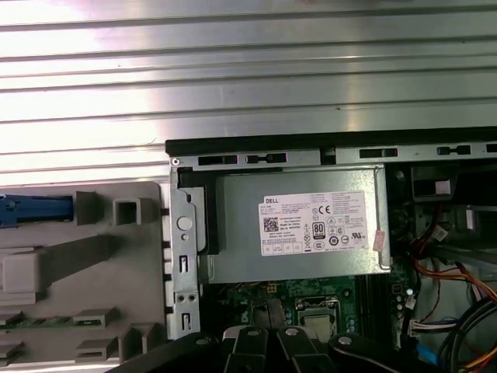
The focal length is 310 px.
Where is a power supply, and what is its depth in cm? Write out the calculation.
Location: (311, 224)
Edges: (219, 227), (387, 218)
Span in the image = sqrt((387 - 219)**2 + (227 - 218)**2) = 168 px
Real span ~ 12.0 cm
Distance = focal length * real span / span in the image = 310 * 12.0 / 168 = 22.1 cm
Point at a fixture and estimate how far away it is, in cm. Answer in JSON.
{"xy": [78, 256], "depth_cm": 29.7}
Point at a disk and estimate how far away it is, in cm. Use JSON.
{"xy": [35, 210], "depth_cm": 27.4}
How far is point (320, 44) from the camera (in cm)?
38.6
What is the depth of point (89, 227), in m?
0.366
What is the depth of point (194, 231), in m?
0.204
